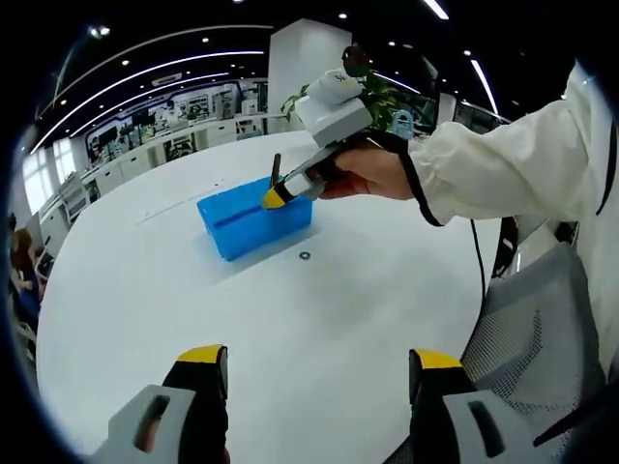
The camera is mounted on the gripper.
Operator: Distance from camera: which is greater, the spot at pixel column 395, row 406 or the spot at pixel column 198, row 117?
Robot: the spot at pixel column 198, row 117
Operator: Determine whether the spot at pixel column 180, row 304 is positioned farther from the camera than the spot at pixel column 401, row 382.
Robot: yes
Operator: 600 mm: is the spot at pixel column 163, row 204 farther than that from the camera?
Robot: no
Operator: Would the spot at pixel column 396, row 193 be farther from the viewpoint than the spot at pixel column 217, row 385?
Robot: yes
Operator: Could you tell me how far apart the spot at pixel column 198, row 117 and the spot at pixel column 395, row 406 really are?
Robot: 4701 mm
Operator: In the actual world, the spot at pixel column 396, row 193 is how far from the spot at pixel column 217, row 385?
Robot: 230 mm
